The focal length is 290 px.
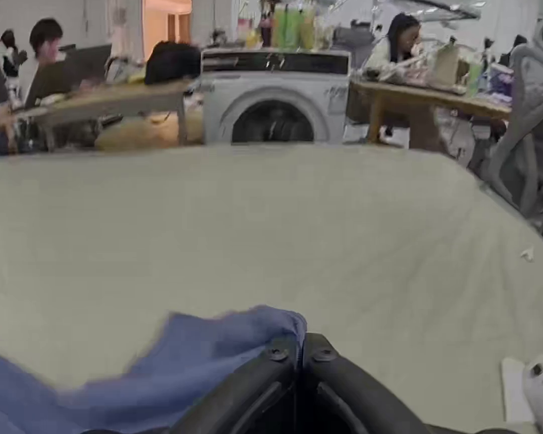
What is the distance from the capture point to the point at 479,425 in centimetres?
18.8

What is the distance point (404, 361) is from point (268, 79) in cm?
102.8

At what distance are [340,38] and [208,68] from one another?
153.8 centimetres

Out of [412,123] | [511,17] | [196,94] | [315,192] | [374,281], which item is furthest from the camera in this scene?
[511,17]

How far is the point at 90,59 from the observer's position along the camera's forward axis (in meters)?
1.123

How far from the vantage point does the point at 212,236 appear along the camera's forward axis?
467 millimetres

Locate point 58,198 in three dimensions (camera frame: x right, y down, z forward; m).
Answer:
(-0.526, -0.042, 0.581)

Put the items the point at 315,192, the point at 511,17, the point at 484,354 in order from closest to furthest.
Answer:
the point at 484,354
the point at 315,192
the point at 511,17

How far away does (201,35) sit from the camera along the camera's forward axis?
495.7cm

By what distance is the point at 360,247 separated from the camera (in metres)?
0.437

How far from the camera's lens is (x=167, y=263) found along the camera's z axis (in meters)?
0.411

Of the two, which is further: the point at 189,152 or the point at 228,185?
the point at 189,152

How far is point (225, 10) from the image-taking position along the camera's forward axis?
4.703 m

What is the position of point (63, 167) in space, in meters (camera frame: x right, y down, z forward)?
(-0.667, -0.152, 0.754)

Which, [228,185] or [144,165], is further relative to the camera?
[144,165]

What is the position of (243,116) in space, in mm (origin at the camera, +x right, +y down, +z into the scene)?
(-121, -415, 1131)

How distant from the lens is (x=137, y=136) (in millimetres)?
1382

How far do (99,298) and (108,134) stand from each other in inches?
57.63

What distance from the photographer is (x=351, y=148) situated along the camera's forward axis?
2.769ft

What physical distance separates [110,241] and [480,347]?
581mm

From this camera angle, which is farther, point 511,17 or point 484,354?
point 511,17

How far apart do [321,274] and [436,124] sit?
5.959ft

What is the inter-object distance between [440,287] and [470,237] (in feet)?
0.587
